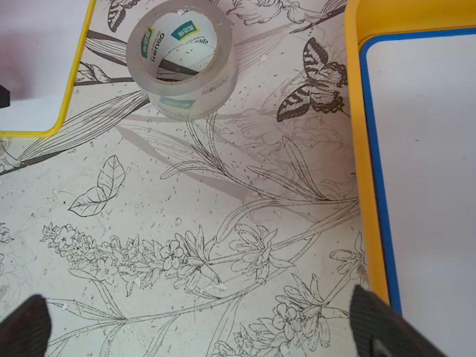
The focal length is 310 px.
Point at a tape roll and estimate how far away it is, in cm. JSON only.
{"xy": [181, 34], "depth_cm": 33.3}
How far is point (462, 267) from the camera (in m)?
0.204
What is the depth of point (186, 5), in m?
0.301
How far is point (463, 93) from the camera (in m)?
0.231
